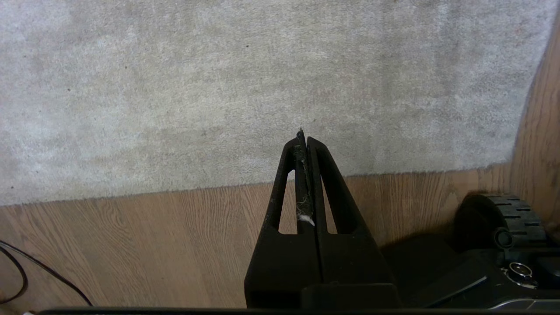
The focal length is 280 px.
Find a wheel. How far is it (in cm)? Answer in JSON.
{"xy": [488, 212], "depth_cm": 45.5}
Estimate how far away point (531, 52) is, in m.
0.41
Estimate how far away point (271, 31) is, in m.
0.42
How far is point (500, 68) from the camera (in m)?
0.42
